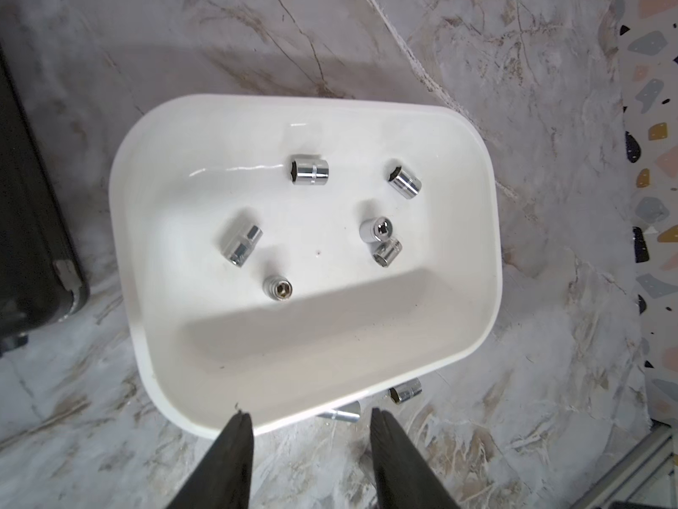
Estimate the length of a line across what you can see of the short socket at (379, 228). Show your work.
True span ≈ 2.7 cm
Opposite edges: (359, 234), (392, 226)
Apparent span = √((392 - 359)² + (234 - 226)²) = 34 px
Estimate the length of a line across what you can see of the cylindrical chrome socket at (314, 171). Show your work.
True span ≈ 2.8 cm
Opposite edges: (290, 171), (328, 171)
Apparent span = 328 - 290 = 38 px
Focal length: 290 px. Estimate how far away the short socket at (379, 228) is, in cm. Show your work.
Depth = focal length × true span / apparent span = 290 × 2.7 / 34 = 23.0 cm
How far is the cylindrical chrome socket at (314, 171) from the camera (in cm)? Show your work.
Depth = focal length × true span / apparent span = 290 × 2.8 / 38 = 21.4 cm
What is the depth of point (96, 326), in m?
0.180
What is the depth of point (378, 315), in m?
0.252
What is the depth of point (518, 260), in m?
0.325
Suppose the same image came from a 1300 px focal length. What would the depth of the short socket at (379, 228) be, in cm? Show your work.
Depth = focal length × true span / apparent span = 1300 × 2.7 / 34 = 103.2 cm
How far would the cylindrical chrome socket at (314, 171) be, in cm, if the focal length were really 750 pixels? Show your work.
Depth = focal length × true span / apparent span = 750 × 2.8 / 38 = 55.3 cm
